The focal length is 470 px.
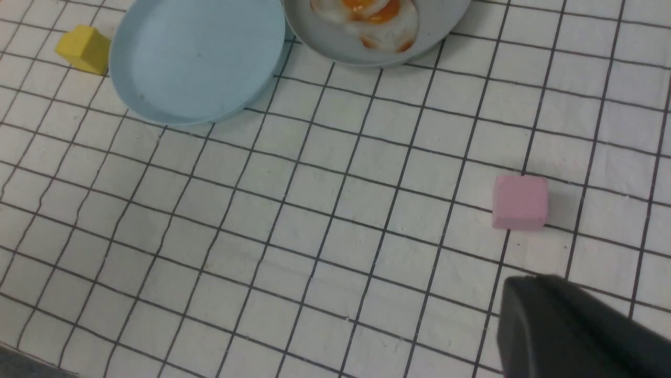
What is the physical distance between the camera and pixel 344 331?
1.256ft

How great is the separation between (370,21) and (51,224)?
0.368 m

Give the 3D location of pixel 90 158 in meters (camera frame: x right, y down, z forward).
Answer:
(-0.258, -0.040, 0.482)

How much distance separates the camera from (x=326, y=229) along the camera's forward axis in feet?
1.353

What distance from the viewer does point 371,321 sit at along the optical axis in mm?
381

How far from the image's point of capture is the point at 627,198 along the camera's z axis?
0.371 meters

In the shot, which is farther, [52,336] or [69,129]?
[69,129]

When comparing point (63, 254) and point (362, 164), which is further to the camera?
point (63, 254)

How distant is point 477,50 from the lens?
1.433 feet

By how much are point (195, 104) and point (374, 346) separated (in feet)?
0.951

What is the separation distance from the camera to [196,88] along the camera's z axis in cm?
48.2

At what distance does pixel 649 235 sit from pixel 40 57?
632mm

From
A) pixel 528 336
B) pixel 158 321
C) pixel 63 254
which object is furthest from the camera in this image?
pixel 63 254

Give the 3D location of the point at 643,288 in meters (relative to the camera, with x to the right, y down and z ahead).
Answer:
(0.218, 0.067, 0.350)

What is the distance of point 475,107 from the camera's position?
1.376 ft

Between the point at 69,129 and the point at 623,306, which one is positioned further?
the point at 69,129

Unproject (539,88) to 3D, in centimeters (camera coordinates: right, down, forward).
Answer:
(16.8, -9.4, 41.4)

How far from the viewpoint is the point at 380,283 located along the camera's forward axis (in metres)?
0.389

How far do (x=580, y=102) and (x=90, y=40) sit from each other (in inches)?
18.60

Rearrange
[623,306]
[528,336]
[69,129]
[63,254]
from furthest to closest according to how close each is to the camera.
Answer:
[69,129]
[63,254]
[623,306]
[528,336]

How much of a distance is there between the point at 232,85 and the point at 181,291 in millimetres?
204

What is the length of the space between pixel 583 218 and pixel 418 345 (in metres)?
0.162

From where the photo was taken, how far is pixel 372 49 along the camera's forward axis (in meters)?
0.454
